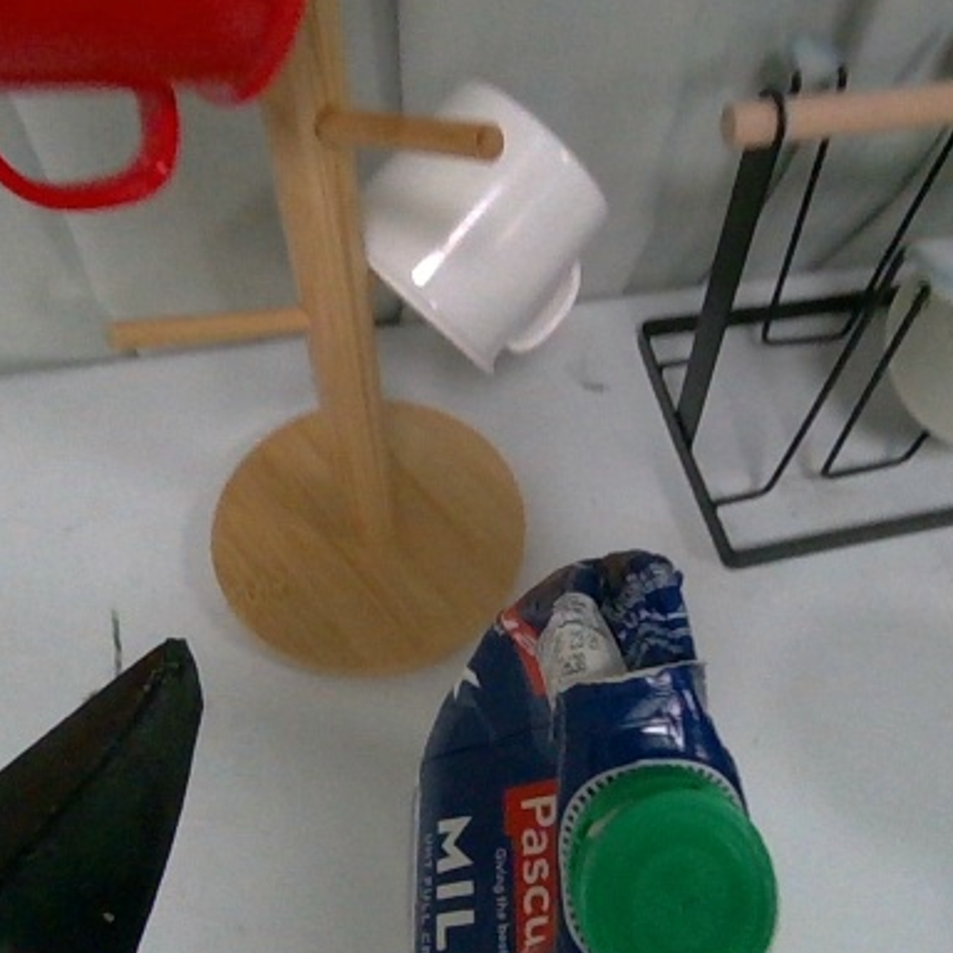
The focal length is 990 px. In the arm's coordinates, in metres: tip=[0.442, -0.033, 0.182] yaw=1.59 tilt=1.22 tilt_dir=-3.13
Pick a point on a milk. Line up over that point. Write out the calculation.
Milk: pixel (569, 830)
Where the gripper would land: (515, 946)
Offset right in the picture ≈ 0.005 m
Offset up in the picture ≈ 0.003 m
Picture right, in the arm's axes = (cos(yaw), sin(yaw)) = (cos(1.59), sin(1.59)) = (-0.019, 1.000)
Picture up, in the arm's axes = (-sin(yaw), cos(yaw)) = (-1.000, -0.019)
Move = offset right × picture right + offset up × picture up = 0.005 × (-0.019, 1.000) + 0.003 × (-1.000, -0.019) = (-0.003, 0.005) m
Target = tip + move = (0.442, -0.033) + (-0.003, 0.005) = (0.439, -0.028) m
Length of the move = √((-0.003)² + 0.005²) = 0.006 m
Lined up already (within 0.02 m)? 0.006 < 0.02, so yes
